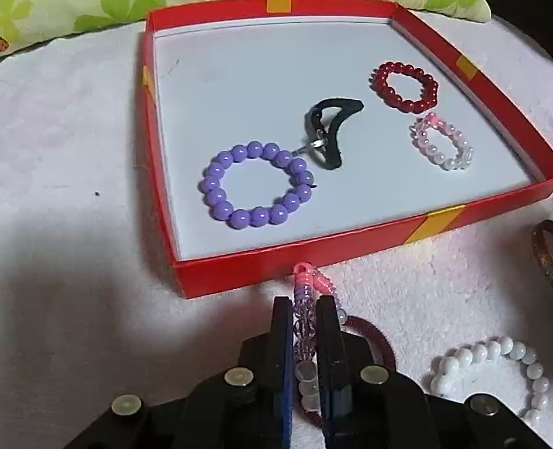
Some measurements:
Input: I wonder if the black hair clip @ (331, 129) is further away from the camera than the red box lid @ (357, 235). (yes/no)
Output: yes
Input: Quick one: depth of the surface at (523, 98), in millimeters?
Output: 314 mm
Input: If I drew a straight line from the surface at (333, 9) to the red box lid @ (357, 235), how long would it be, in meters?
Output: 0.285 m
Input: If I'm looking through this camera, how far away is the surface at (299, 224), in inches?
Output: 7.0 in
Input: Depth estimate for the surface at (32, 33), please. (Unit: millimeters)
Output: 275 mm
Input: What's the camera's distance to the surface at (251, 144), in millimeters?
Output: 199 mm
